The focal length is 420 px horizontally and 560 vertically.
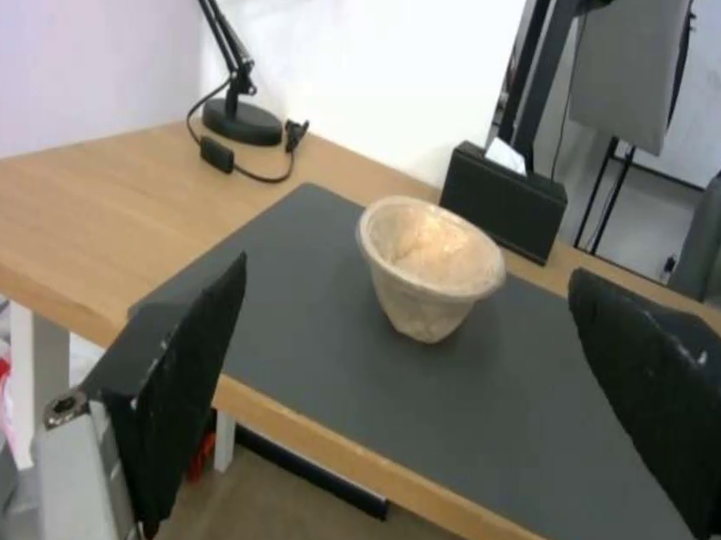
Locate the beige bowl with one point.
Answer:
(428, 267)

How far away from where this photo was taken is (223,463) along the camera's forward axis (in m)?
1.21

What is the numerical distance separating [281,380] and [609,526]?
0.27m

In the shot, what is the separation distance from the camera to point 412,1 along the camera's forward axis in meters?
0.84

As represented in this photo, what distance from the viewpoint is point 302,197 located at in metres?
0.62

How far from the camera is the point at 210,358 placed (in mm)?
113

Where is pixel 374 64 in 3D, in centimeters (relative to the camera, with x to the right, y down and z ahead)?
(3.0, -32.4, 88.6)

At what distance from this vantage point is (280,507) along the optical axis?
1166 millimetres

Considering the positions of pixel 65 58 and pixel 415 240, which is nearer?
pixel 415 240

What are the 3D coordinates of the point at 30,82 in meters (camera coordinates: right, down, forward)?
(-0.656, -0.280, 0.852)

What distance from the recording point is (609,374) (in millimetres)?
106

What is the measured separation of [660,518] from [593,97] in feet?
6.28

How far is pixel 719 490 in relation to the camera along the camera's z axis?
7.5 centimetres

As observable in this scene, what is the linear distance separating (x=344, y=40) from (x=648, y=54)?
137.3 centimetres

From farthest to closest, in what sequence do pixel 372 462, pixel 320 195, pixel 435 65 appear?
pixel 435 65 → pixel 320 195 → pixel 372 462

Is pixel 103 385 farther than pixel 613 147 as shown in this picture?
No

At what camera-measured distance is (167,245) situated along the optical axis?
0.44 metres

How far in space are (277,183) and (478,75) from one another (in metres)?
0.45
